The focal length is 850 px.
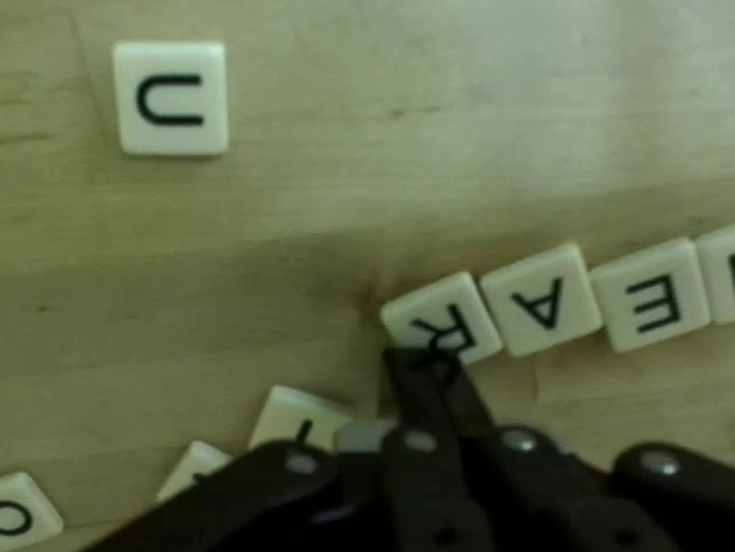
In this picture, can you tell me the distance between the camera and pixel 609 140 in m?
0.16

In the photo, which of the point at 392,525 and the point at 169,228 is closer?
the point at 392,525

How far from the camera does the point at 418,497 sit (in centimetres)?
10.7

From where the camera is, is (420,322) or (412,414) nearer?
(412,414)

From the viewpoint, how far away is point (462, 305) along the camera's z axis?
0.17 metres

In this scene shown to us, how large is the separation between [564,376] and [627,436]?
0.072 feet

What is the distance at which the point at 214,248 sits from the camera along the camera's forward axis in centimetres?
16.2

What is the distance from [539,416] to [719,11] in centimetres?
8.4

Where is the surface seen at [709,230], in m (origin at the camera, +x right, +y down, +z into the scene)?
(0.062, -0.008, 0.166)

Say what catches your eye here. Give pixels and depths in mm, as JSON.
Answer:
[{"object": "tile", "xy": [541, 299], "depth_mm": 167}]

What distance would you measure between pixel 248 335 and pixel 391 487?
0.219ft

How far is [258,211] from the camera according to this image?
0.16 m

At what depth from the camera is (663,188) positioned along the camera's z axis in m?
0.16

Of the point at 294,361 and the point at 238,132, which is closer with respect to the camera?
the point at 238,132

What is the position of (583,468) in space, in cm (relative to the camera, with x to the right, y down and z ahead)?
(3.2, 2.9, 13.1)

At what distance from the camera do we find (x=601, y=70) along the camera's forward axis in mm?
151

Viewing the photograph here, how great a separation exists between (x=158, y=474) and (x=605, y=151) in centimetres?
11.5

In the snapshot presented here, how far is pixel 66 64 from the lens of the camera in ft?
0.47
